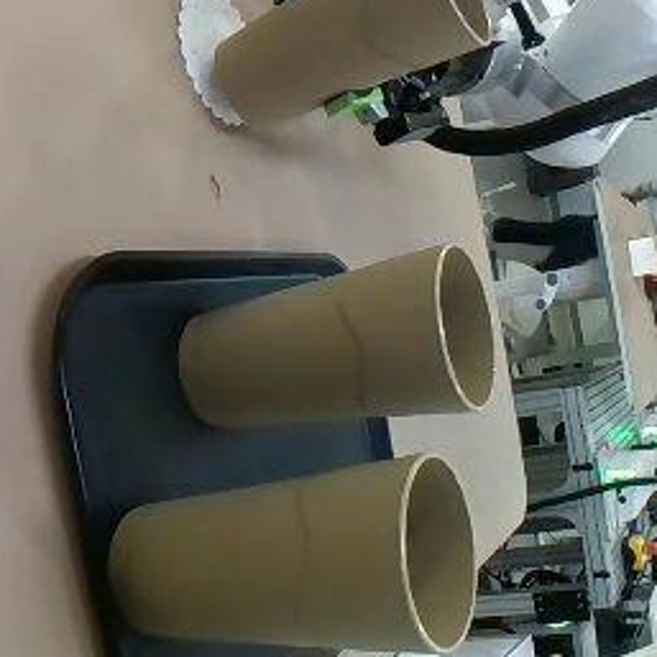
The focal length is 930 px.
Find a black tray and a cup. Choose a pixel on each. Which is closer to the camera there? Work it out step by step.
Black tray: at (139, 448), depth ≈ 45.8 cm
Cup: at (348, 558), depth ≈ 36.3 cm
Comparison: 36.3 < 45.8
Closer to the camera: cup
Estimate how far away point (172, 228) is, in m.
0.513
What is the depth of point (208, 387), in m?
0.488
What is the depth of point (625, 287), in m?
2.601
